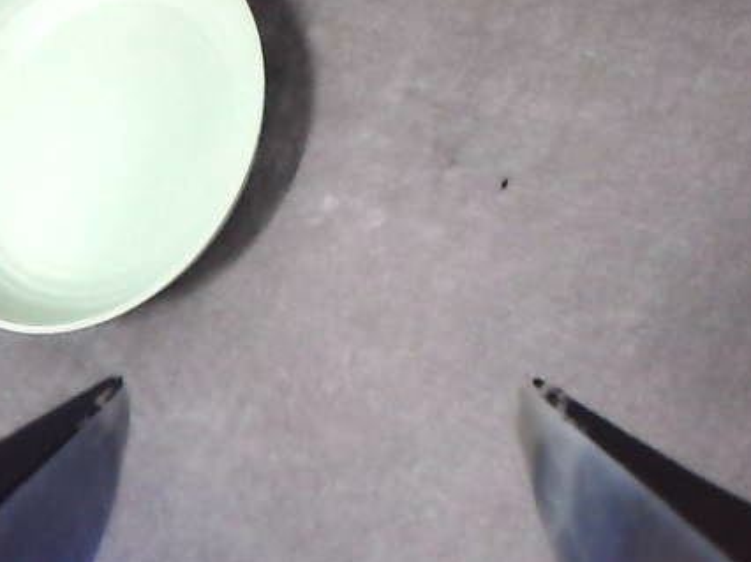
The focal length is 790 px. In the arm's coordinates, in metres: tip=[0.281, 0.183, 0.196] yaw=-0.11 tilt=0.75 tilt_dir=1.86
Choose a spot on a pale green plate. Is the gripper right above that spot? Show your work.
Pale green plate: at (87, 118)
Spot straight below the gripper: (498, 456)
Gap right in the image ≈ -0.194 m
Gap up in the image ≈ 0.163 m
Image right, in the arm's axes = (cos(yaw), sin(yaw)) = (cos(-0.11), sin(-0.11)) = (0.994, -0.110)
Image up, in the arm's axes = (-sin(yaw), cos(yaw)) = (0.110, 0.994)
Move = gap right * image right + gap up * image up = -0.194 * (0.994, -0.110) + 0.163 * (0.110, 0.994) = (-0.175, 0.183) m
New position = tip + move = (0.281, 0.183) + (-0.175, 0.183) = (0.106, 0.366) m
Length of the move = sqrt((-0.175)^2 + 0.183^2) = 0.253 m
Lined up (within 0.02 m)? 0.253 >= 0.02, so no
